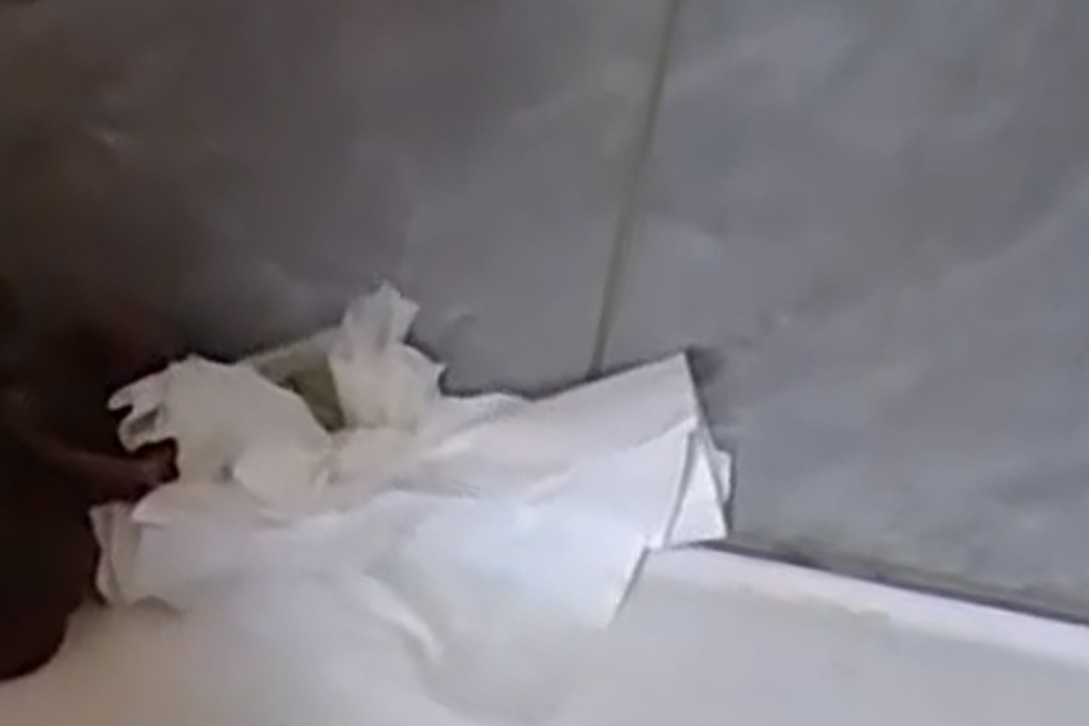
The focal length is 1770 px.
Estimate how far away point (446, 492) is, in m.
0.457
